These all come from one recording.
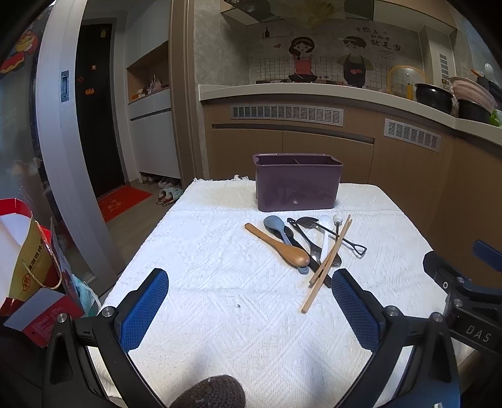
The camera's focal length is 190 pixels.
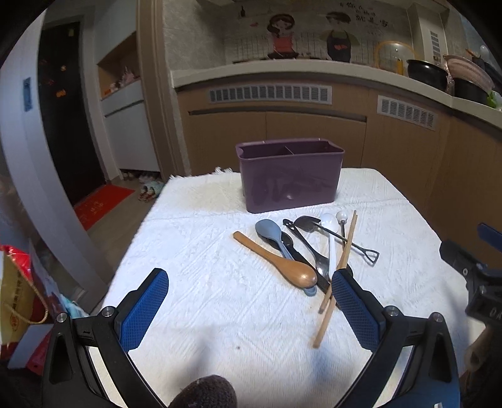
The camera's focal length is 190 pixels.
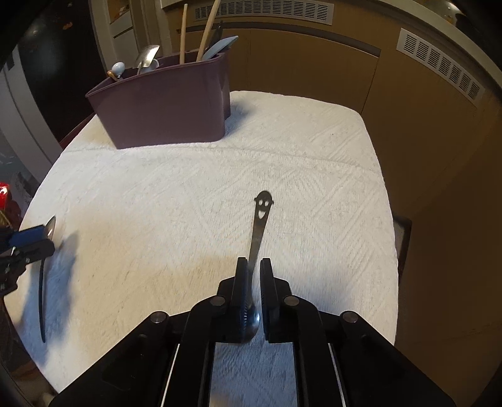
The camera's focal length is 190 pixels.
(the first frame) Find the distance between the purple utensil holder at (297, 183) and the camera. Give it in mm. Its depth is about 383 mm.
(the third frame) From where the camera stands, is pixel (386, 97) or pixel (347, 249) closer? The nearer one is pixel (347, 249).
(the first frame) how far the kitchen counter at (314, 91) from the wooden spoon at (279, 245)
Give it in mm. Straight line: 736 mm.
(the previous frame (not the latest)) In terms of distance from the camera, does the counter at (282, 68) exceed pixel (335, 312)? yes
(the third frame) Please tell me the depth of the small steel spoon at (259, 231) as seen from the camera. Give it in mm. That's 164 mm.
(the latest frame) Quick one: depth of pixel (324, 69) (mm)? That's 451 mm.
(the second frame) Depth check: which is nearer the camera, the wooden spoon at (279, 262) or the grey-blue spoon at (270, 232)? The wooden spoon, it seems.
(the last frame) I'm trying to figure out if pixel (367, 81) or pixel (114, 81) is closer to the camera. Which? pixel (114, 81)
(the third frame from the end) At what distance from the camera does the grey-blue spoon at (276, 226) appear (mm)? 344 mm or so.
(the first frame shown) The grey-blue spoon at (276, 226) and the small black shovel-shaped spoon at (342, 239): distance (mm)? approx 120 mm
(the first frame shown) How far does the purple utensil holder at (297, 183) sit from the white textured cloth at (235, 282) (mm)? Roughly 233 mm.
